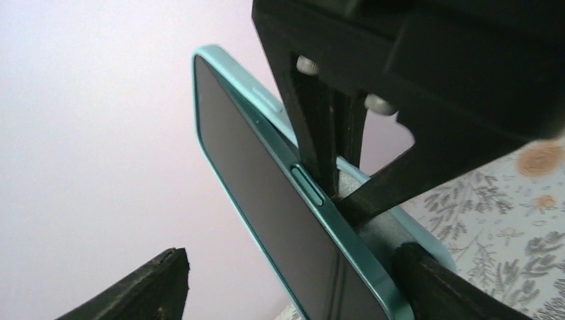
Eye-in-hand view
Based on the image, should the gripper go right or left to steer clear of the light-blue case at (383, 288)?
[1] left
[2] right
1
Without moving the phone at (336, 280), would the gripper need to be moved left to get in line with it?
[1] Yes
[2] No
2
